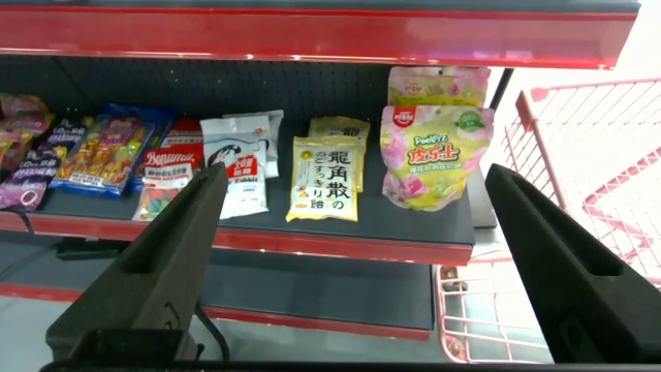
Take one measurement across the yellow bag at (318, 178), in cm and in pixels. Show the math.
Physical size ≈ 12.0 cm
Edges: (293, 178), (354, 180)
Apparent size = sqrt((354 - 293)^2 + (180 - 178)^2) = 61 px
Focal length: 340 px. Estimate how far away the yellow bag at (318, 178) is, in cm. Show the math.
Depth = focal length * physical size / apparent size = 340 * 12.0 / 61 = 66.9 cm
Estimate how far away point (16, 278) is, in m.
1.034
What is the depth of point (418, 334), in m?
0.899
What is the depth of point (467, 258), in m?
0.600
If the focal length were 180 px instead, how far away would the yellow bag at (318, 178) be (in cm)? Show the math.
Depth = focal length * physical size / apparent size = 180 * 12.0 / 61 = 35.4 cm
